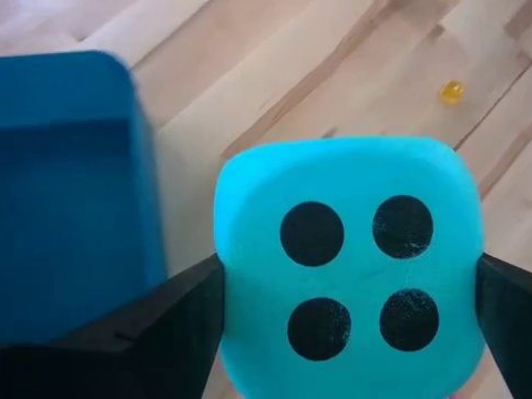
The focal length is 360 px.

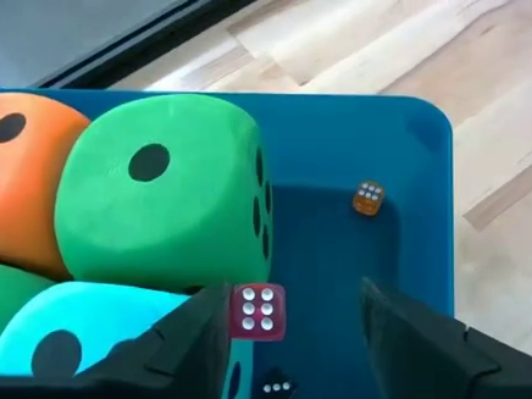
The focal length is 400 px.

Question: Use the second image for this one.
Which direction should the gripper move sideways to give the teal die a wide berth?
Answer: Right.

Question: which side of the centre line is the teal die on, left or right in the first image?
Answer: Right.

